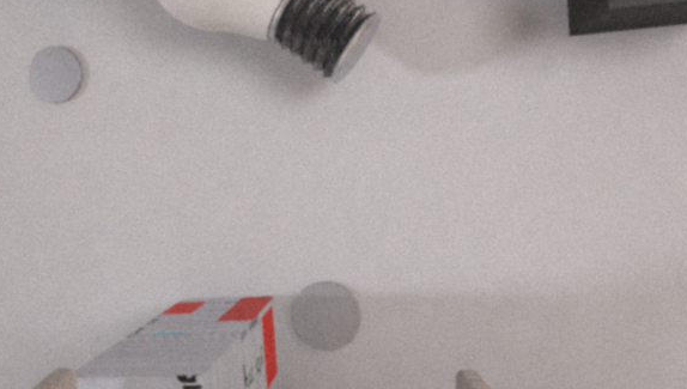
the coin seen at 326,316 range from camera: 222 mm
Euclidean the coin seen at 326,316–point 320,10: 106 mm
camera depth of point 478,96: 214 mm
point 320,10 depth estimate: 185 mm
range to point 267,289: 226 mm
viewer distance to point 532,180: 214 mm
viewer distance to point 232,25: 189 mm
estimated depth of point 297,192: 222 mm
